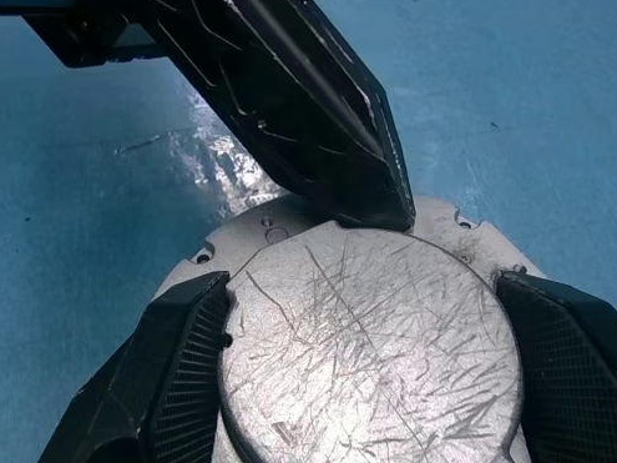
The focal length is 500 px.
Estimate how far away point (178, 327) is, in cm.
7.7
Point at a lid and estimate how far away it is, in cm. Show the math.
Pixel: (369, 371)
Edge pixels: (221, 356), (519, 400)
Span in the image = √((519 - 221)² + (400 - 356)²) = 301 px
True span ≈ 5.0 cm
Depth = focal length × true span / span in the image = 500 × 5.0 / 301 = 8.3 cm
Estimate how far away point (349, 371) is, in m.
0.084
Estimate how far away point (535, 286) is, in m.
0.088
